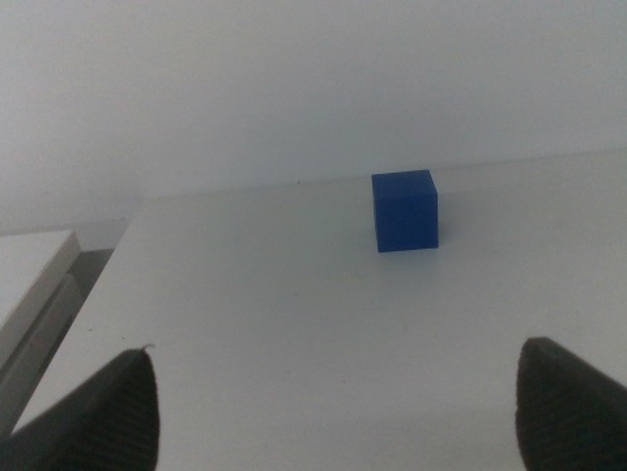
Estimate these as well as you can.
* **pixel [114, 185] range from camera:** 666mm
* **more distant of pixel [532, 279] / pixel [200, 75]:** pixel [200, 75]
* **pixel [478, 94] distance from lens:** 607mm
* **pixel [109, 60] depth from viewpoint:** 597mm
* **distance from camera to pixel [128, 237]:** 603mm
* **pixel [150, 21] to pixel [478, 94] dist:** 334mm
